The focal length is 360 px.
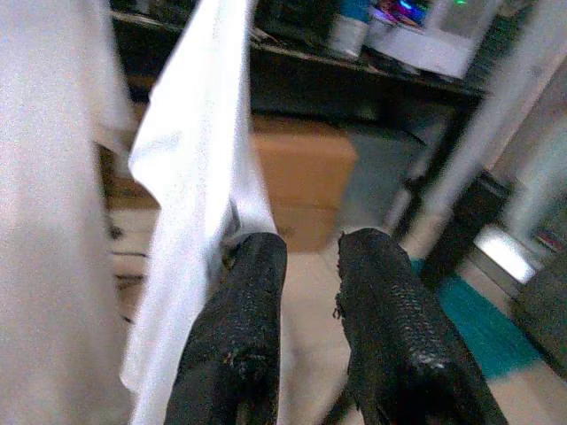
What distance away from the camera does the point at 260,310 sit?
64mm

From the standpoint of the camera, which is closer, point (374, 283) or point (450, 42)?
point (374, 283)

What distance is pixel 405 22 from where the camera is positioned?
94.5 cm

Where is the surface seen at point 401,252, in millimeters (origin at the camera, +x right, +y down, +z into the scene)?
(28, 10, 85)

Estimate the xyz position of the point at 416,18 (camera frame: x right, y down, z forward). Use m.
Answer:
(0.346, -0.500, 0.935)

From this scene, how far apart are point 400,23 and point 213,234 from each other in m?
1.046

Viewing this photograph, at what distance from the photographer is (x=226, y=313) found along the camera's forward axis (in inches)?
2.50

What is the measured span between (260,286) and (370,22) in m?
1.063

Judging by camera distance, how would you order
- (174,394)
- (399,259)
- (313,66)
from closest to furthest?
(174,394)
(399,259)
(313,66)

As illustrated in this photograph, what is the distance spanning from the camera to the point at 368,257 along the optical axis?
0.267 feet

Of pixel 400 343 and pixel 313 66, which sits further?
pixel 313 66

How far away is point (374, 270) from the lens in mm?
75

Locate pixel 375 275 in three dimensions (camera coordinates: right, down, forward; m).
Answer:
(0.019, 0.014, 0.074)

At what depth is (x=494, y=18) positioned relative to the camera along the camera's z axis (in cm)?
99.5

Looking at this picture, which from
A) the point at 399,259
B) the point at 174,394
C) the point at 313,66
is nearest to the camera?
the point at 174,394

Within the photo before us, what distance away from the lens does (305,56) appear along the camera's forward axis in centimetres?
85.2

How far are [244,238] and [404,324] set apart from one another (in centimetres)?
4.3

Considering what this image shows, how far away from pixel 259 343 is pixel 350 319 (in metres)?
0.029

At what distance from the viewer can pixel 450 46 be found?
3.233 feet

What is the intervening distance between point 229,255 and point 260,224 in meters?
0.017

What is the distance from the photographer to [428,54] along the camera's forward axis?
0.981m

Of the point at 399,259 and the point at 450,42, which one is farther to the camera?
the point at 450,42
